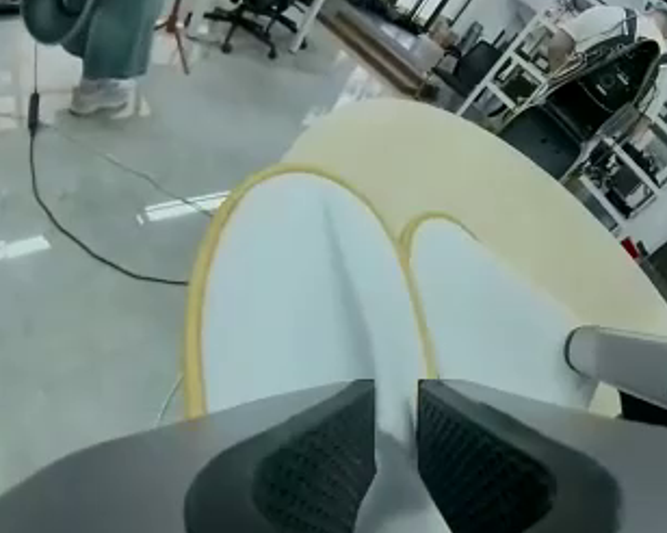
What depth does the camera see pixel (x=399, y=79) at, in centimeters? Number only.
313.5

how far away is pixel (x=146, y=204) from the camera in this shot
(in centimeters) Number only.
101.2

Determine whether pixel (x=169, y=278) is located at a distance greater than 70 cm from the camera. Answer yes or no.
yes

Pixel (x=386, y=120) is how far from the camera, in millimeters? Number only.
354

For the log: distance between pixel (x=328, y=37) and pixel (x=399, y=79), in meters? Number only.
0.955

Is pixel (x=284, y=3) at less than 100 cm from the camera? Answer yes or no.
no

